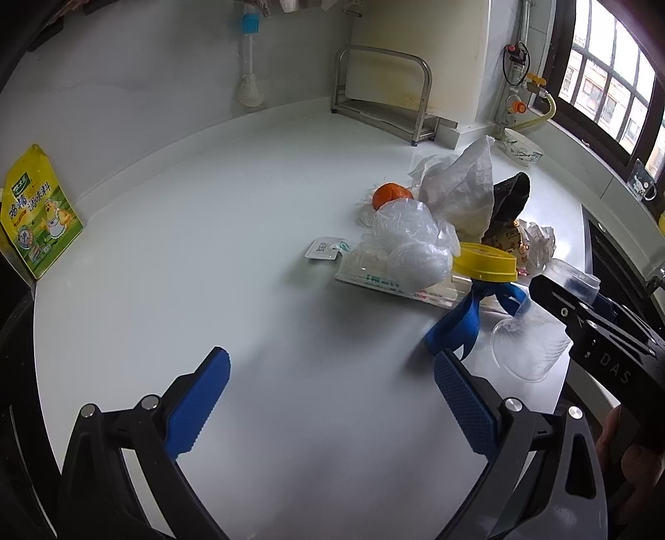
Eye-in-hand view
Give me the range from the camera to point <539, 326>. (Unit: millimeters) About 196 millimeters from the camera.
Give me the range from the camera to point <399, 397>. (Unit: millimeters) About 159 millimeters from the camera.
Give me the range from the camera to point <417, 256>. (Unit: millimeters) About 155 millimeters from the camera.
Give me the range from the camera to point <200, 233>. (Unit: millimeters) About 238 millimeters from the camera.
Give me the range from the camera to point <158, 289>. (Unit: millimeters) About 195 millimeters from the camera.
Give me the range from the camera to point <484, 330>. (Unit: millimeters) About 193 millimeters from the camera.
